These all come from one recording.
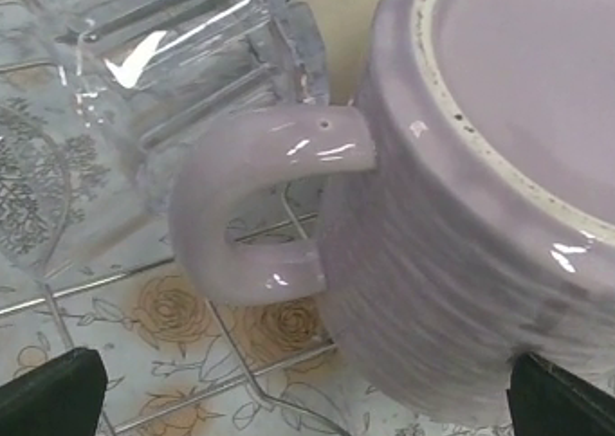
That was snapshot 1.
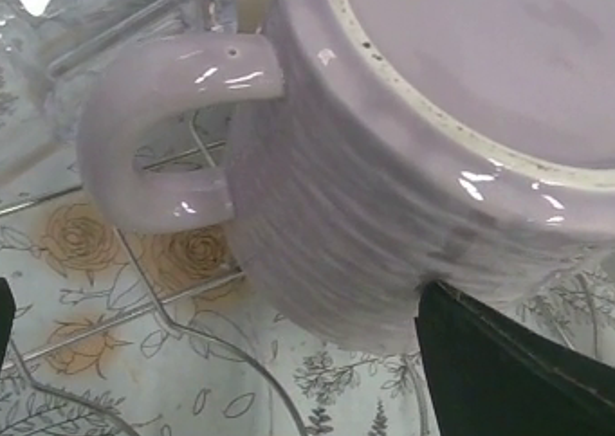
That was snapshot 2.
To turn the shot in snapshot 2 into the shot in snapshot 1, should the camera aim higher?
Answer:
yes
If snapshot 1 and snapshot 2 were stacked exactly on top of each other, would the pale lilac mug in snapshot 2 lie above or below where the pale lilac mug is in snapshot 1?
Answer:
above
